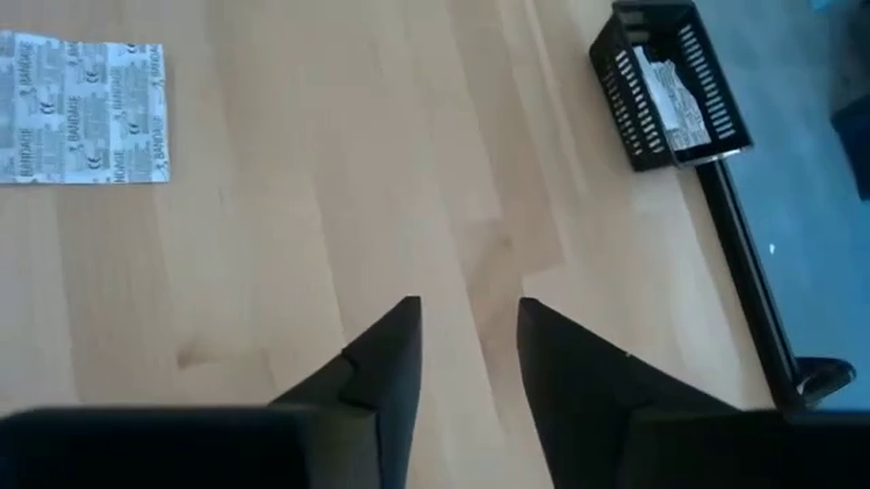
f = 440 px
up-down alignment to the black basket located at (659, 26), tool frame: up 0.10 m
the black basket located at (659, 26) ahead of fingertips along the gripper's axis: 0.38 m
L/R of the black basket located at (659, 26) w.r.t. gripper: right
